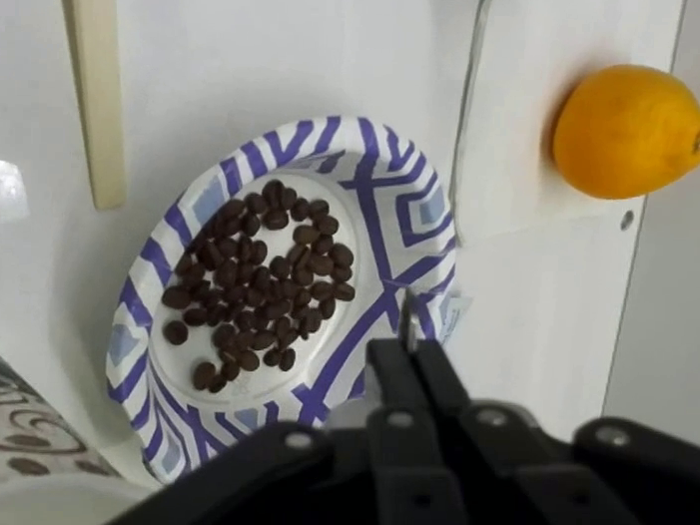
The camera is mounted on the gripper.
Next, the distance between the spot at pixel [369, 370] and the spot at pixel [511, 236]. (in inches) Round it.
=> ~9 inches.
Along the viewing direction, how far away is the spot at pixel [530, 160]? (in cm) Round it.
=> ~36 centimeters.
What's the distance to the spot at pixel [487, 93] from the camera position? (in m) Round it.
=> ~0.33 meters.
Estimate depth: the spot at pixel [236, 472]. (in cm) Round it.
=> ~11 centimeters.
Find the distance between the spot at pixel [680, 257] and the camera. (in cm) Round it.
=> ~44 centimeters.
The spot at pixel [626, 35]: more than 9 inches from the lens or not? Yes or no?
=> Yes.
